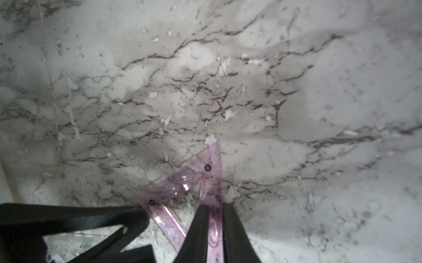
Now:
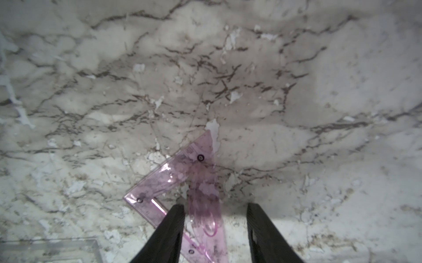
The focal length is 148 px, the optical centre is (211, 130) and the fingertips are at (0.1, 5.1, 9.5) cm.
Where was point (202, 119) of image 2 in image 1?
[202, 134]
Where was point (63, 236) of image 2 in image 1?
[95, 233]
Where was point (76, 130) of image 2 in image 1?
[108, 144]
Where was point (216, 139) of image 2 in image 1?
[214, 153]
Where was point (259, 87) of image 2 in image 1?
[251, 105]
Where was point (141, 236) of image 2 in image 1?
[152, 241]
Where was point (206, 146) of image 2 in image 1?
[206, 159]
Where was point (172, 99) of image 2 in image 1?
[177, 118]
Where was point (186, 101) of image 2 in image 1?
[188, 119]
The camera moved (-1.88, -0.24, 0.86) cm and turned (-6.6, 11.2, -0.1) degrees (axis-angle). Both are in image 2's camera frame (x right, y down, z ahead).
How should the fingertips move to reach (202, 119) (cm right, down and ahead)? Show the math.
Same point in image 1: (202, 134)
Lens distortion: small
With the camera's turn undone = (202, 134) rotated by (6.6, -11.2, 0.1) degrees = (172, 117)
Disparity in x = 172 - 202 = -30 px
Pixels from centre = 172 - 211 = -39 px
Depth = (focal length * move right - pixels from centre * move ahead) / disparity = (148 * (-1.88) - (-39) * 0.86) / (-30) = (-278.24 - (-33.54)) / (-30) = -244.7 / (-30) = 8.2 cm
Right of the camera = (x - centre x) * depth / focal length = (202 - 211) * 8.2 / 148 = -0.5 cm
Down from the camera = (y - centre y) * depth / focal length = (119 - 130) * 8.2 / 148 = -0.6 cm
Offset = (right, down, depth) - fingertips = (-0.5, -0.6, 8.2) - (0.1, 5.1, 9.5) = (-0.6, -5.7, -1.3) cm
Between the fingers? no
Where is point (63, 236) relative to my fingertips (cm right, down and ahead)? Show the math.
Same point in image 1: (95, 233)
Lens distortion: small, but non-square pixels can throw off triangulation
Depth ~ 10.2 cm
Right of the camera ~ -10.3 cm
Down from the camera ~ 6.9 cm
Offset = (right, down, depth) - fingertips = (-10.3, 6.9, 10.2) - (0.1, 5.1, 9.5) = (-10.4, 1.8, 0.7) cm
Between the fingers? no
